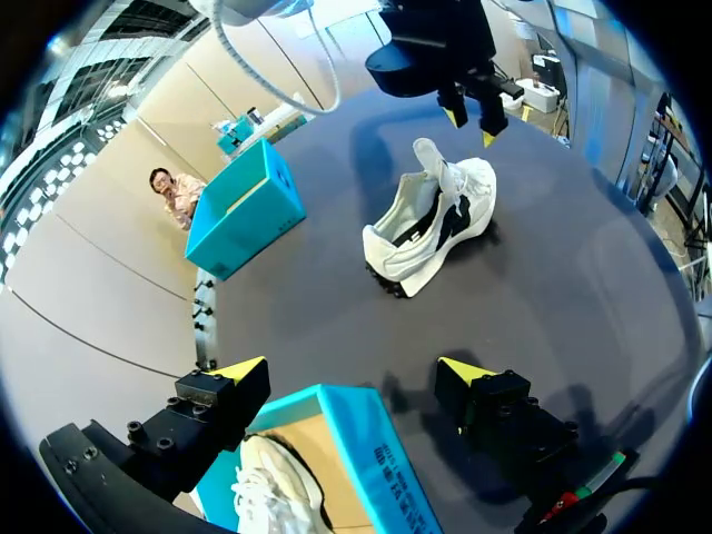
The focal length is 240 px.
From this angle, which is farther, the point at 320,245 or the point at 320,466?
the point at 320,245

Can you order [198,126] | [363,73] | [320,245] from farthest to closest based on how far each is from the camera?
1. [198,126]
2. [363,73]
3. [320,245]

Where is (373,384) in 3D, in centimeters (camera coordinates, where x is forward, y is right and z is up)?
(31.0, 2.8, -16.0)

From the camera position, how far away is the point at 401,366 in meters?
0.307

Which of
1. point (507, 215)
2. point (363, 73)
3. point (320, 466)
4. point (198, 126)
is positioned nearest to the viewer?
point (320, 466)

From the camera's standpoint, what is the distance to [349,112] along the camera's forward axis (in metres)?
0.773

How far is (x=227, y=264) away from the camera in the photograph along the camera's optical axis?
551mm

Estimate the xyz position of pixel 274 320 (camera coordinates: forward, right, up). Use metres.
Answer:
(0.443, -0.157, -0.095)

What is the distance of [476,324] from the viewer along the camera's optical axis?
0.287 metres

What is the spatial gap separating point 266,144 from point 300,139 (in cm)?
24.7

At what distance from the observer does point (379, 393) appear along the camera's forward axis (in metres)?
0.300

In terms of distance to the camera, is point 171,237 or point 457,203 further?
point 171,237

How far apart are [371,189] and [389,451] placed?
18.96 inches

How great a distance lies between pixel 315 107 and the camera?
1.886 metres

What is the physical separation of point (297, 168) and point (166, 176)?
1.643 m

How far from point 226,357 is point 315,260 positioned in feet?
1.002

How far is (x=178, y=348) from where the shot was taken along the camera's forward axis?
143.0 cm

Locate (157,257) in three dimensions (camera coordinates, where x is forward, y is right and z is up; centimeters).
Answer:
(164.8, -185.1, 14.6)

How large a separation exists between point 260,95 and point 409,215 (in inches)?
91.44

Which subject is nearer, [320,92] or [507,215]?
[507,215]

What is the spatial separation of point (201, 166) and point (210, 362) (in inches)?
85.40

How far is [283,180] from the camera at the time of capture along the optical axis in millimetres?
539

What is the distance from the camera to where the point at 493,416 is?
0.052 m
